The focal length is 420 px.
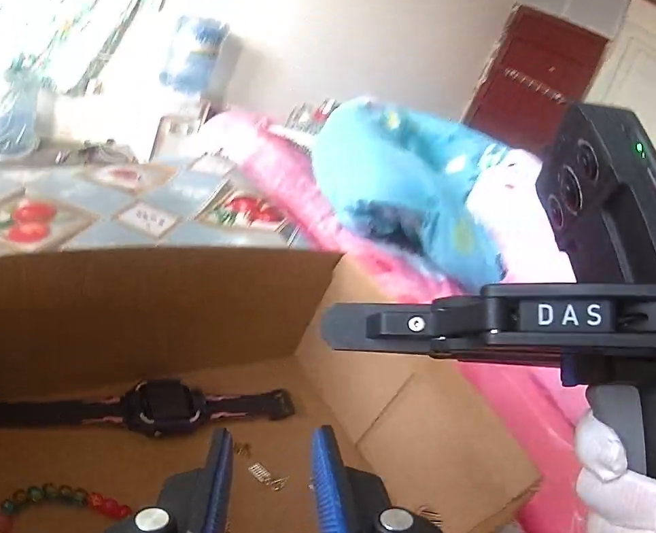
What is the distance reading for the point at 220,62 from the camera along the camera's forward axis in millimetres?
1878

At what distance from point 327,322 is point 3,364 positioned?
19.9 centimetres

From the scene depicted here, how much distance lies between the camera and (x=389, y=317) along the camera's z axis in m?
0.15

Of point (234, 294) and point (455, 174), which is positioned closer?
point (234, 294)

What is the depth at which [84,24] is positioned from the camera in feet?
4.59

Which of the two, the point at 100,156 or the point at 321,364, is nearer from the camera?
the point at 321,364

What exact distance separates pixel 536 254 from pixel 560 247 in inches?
16.31

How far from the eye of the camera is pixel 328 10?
1970 mm

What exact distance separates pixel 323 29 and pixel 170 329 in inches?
87.39

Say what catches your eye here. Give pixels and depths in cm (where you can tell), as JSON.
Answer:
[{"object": "black watch", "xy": [158, 411], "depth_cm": 24.4}, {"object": "fruit-pattern cloth", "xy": [22, 217], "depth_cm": 37.0}, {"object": "coloured bead bracelet", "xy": [49, 496]}, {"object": "blue pillow", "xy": [403, 183], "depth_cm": 52.8}, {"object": "open cardboard box", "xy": [104, 306], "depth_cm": 22.4}]

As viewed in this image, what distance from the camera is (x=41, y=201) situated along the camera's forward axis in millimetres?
411

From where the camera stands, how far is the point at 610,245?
0.13 metres

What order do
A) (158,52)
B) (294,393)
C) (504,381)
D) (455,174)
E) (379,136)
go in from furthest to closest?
(158,52) > (455,174) > (379,136) > (504,381) > (294,393)

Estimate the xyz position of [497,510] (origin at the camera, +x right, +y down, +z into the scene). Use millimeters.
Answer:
(111, 142, 211)

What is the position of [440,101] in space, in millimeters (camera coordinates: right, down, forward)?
(817, -1190, 2760)

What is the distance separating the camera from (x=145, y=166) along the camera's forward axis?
61.3 centimetres

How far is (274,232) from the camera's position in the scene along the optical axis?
526 millimetres

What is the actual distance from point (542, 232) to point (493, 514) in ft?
1.49
